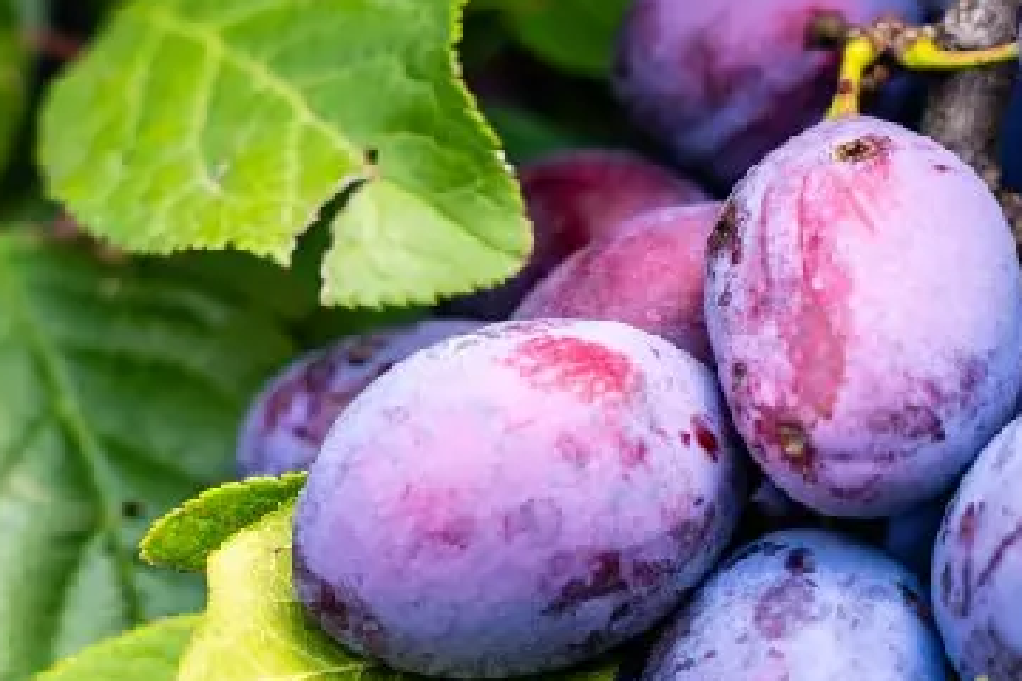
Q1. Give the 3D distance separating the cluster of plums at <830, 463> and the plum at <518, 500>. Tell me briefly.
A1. Somewhere around 0.027 m.

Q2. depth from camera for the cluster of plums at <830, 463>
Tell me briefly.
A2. Estimated at 0.275 m.

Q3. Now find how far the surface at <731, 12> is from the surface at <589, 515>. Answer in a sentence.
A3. I'd say 0.080 m.

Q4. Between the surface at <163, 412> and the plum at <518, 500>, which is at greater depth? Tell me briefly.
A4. The surface at <163, 412>.

